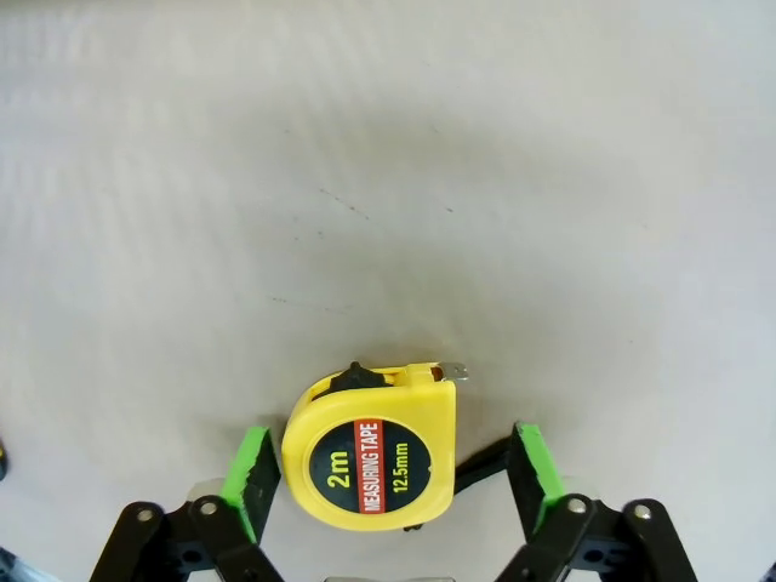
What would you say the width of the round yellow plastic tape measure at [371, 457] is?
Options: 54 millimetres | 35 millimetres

54 millimetres

